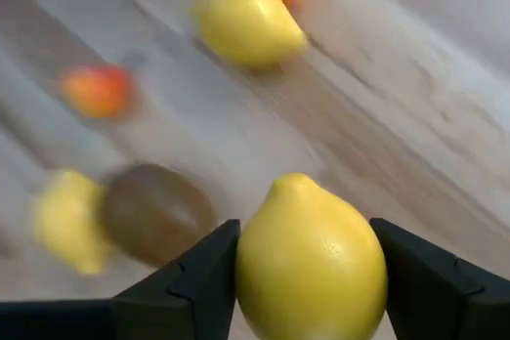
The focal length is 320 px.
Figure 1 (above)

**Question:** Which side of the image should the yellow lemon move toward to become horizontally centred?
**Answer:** Right.

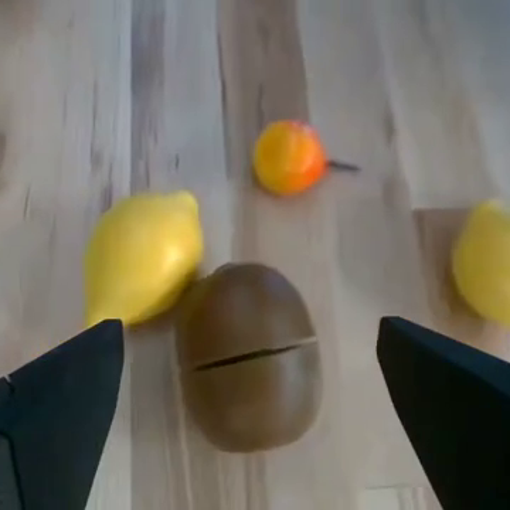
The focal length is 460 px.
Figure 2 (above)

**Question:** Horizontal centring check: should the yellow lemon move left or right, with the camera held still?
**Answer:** Right.

